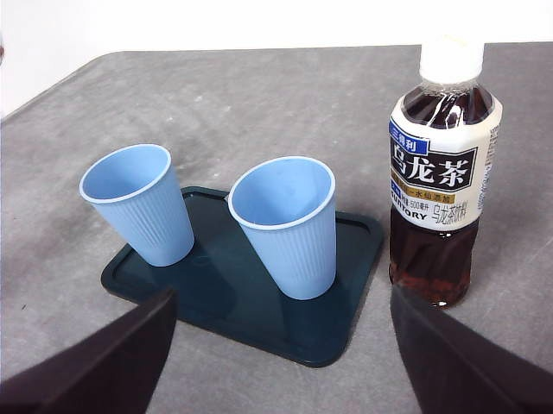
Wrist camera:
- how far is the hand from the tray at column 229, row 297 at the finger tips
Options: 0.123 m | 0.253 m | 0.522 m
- 0.253 m
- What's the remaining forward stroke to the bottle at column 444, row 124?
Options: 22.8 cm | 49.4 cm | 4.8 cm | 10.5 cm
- 10.5 cm
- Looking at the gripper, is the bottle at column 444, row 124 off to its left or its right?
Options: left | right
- right
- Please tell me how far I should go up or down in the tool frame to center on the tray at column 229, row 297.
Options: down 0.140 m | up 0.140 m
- down 0.140 m
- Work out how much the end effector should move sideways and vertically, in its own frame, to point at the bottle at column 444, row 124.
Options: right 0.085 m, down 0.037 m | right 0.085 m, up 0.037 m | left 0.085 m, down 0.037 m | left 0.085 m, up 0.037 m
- right 0.085 m, up 0.037 m
